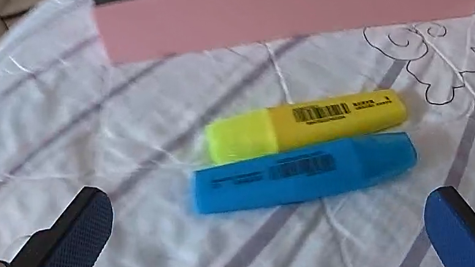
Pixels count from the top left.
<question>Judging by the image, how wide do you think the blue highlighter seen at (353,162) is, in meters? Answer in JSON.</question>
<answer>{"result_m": 0.024}</answer>
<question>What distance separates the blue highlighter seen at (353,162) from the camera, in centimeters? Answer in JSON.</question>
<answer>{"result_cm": 15.9}</answer>
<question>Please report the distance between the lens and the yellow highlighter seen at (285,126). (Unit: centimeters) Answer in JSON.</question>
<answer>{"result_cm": 17.7}</answer>
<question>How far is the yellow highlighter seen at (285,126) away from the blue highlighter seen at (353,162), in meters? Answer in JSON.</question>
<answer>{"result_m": 0.037}</answer>
